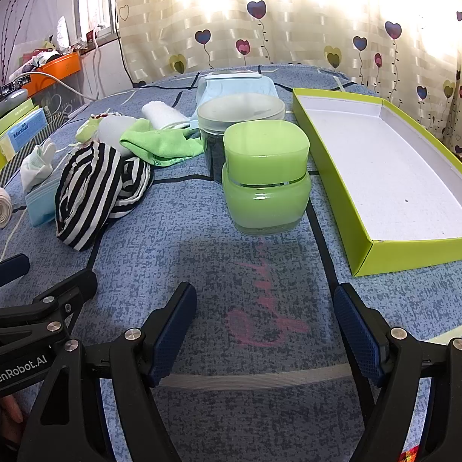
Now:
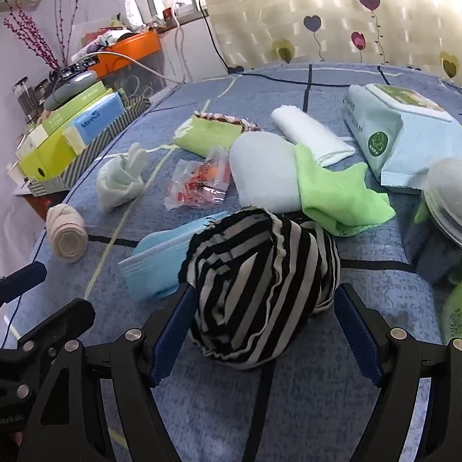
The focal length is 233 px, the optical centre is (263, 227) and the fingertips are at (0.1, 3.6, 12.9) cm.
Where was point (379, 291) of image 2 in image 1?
[177, 192]
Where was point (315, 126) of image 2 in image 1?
[167, 110]
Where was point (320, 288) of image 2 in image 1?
[120, 179]
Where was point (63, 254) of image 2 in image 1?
out of view
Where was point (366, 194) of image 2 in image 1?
[180, 139]
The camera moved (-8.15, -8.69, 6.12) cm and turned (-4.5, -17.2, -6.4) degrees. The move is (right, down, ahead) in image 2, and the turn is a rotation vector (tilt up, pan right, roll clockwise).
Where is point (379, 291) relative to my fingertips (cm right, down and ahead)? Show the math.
Match in image 1: (177, 192)
Lens distortion: too large to triangulate
Estimated depth ≈ 12.6 cm
Right of the camera ≈ 7.1 cm
Down from the camera ≈ 3.9 cm
From the fingertips = (right, down, depth) − fingertips = (7.1, 3.9, 12.6) − (0.1, 3.6, 12.9) = (7.0, 0.3, -0.3) cm
If I closed now, would that point be between the fingertips? no
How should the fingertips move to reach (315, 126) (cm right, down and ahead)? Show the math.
Match in image 1: (167, 110)
Lens distortion: too large to triangulate
Estimated depth ≈ 22.2 cm
Right of the camera ≈ 5.5 cm
Down from the camera ≈ -10.6 cm
From the fingertips = (right, down, depth) − fingertips = (5.5, -10.6, 22.2) − (0.1, 3.6, 12.9) = (5.4, -14.2, 9.3) cm
If I closed now, would that point be between the fingertips? no
